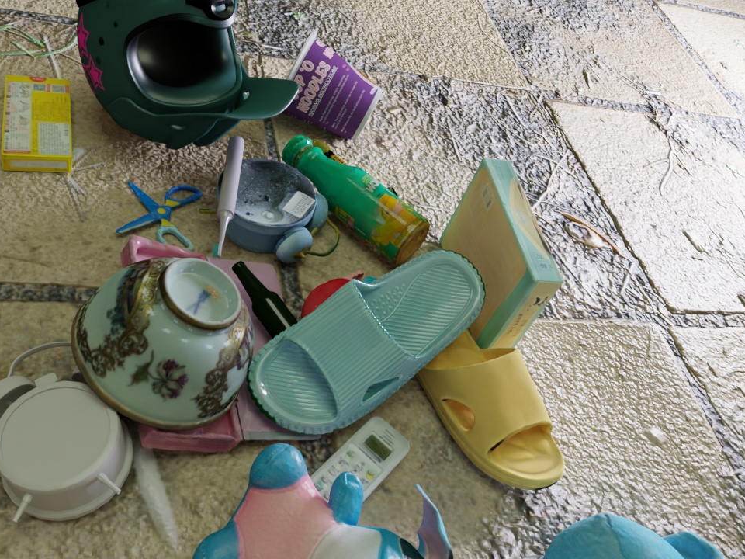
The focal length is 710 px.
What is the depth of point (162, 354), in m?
0.570
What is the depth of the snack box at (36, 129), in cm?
85.8
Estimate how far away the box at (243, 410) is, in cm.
71.5
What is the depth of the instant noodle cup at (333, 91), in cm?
100.1
